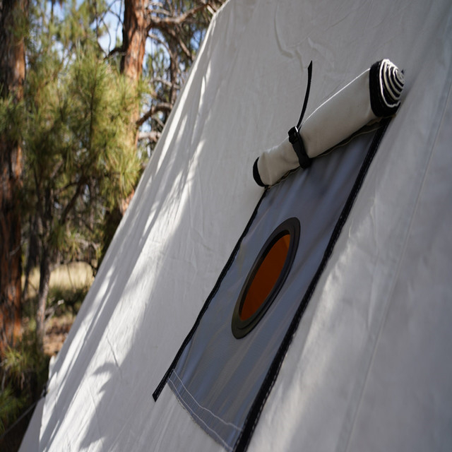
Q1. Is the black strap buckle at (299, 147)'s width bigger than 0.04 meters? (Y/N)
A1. N

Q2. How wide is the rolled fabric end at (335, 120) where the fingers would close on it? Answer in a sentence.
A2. Edge to edge, the rolled fabric end at (335, 120) spans 0.08 meters.

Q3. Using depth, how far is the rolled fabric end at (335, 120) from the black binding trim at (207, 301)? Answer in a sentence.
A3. Taking depth into account, the rolled fabric end at (335, 120) and the black binding trim at (207, 301) are 0.58 meters apart.

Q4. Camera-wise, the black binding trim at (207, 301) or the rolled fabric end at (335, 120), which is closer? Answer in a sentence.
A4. Depth-wise, of the black binding trim at (207, 301) and the rolled fabric end at (335, 120), the nearer is the rolled fabric end.

